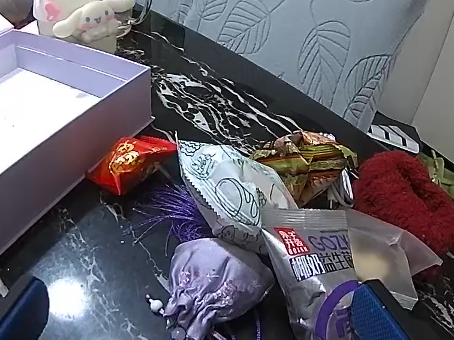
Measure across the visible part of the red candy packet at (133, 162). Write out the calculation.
Physical size ≈ 3.5 cm
Opposite edges: (116, 143), (146, 177)
Size in the image = √((146 − 116)² + (177 − 143)²) = 45 px
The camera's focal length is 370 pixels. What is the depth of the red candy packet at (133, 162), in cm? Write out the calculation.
Distance = focal length × physical size ÷ size in the image = 370 × 3.5 ÷ 45 = 28.8 cm
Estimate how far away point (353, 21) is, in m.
0.460
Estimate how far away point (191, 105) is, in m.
0.382
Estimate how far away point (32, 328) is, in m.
0.094
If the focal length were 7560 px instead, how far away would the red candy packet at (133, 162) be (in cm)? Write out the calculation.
Distance = focal length × physical size ÷ size in the image = 7560 × 3.5 ÷ 45 = 588.0 cm
